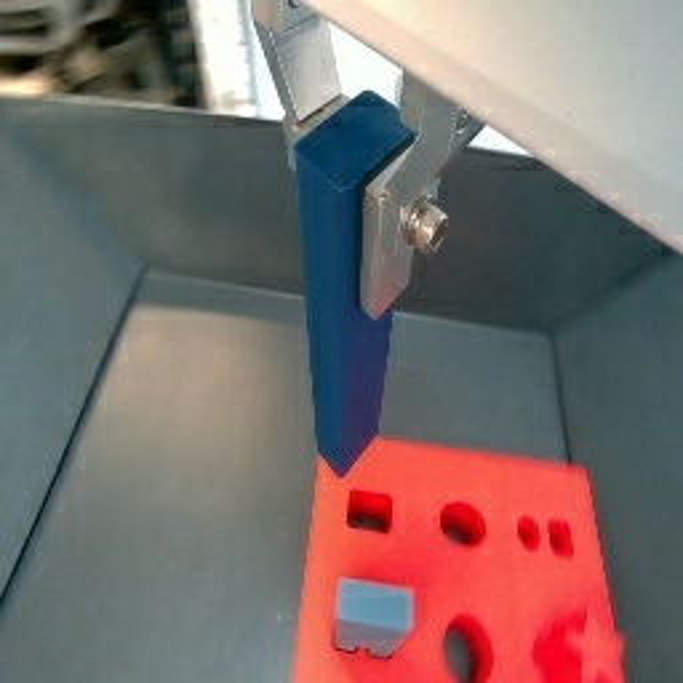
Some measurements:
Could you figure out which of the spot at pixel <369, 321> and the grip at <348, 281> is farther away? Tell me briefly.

The spot at pixel <369, 321> lies farther out.

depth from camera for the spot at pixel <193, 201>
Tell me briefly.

The camera is 44.9cm from the spot at pixel <193, 201>.

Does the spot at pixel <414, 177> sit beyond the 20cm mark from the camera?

no

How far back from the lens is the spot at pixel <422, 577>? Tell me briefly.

It's about 31.8cm away.

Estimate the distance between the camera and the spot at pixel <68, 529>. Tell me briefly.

Roughly 37.9cm from the viewpoint.

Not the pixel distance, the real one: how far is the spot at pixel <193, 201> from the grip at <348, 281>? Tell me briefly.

Close to 36.0cm.

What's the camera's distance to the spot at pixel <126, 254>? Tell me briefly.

The spot at pixel <126, 254> sits about 49.8cm away.

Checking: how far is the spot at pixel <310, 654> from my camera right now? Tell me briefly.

The camera is 29.5cm from the spot at pixel <310, 654>.

